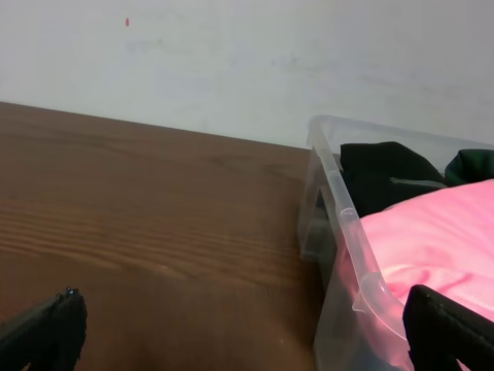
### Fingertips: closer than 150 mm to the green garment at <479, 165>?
Nope

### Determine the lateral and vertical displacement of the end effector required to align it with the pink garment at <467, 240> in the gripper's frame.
In the tool frame, pointing the fingers straight at the pink garment at <467, 240> calls for a shift of 153 mm to the right and 57 mm down.

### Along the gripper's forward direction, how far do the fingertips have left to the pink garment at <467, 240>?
112 mm or so.

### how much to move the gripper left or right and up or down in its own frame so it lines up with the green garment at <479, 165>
It's 244 mm to the right and 57 mm down.

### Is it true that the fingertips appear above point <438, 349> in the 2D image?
Yep.

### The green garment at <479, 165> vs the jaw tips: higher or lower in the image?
In the image, the green garment at <479, 165> appears higher than the jaw tips.

